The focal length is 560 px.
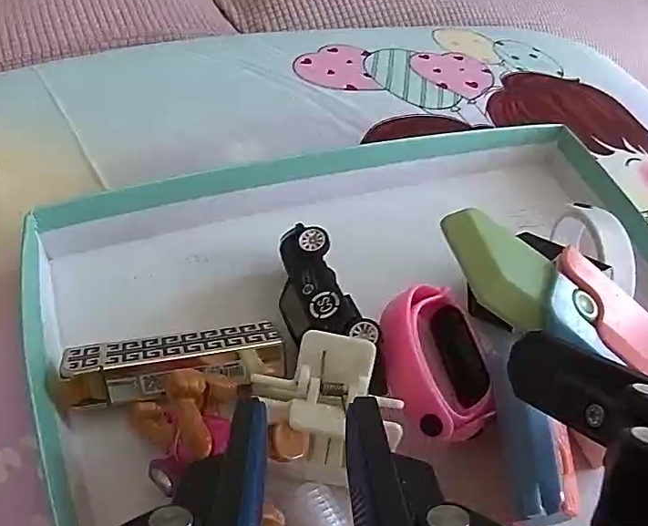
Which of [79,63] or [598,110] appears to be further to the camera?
[598,110]

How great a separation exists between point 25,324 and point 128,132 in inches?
5.60

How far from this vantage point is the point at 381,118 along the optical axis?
32.5cm

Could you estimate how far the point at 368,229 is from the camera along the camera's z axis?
0.265 meters

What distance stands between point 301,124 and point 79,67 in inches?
6.02

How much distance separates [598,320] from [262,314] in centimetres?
13.2

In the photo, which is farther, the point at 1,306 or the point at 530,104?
the point at 530,104

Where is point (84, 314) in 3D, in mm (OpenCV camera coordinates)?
(-97, 21, 213)

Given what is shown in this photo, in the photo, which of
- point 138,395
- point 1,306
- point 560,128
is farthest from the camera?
point 560,128

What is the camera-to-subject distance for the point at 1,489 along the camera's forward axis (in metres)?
0.166

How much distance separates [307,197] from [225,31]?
0.254 meters

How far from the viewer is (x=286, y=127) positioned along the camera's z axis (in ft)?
1.005

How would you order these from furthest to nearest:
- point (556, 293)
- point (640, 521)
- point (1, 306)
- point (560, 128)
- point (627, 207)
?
point (560, 128) > point (627, 207) > point (1, 306) > point (556, 293) > point (640, 521)

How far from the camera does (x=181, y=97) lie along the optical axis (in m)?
0.312

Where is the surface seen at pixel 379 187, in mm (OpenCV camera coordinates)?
(28, -38, 280)

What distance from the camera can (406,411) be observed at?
0.182 meters

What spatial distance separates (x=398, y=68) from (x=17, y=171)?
25.1 cm

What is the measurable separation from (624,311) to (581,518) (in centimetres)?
9.7

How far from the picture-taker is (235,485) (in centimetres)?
8.4

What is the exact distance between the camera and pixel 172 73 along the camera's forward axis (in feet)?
1.072

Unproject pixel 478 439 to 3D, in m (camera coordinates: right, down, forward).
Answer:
(0.061, 0.069, 0.206)

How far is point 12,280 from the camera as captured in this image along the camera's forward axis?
218 millimetres

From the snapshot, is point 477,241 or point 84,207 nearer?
point 477,241
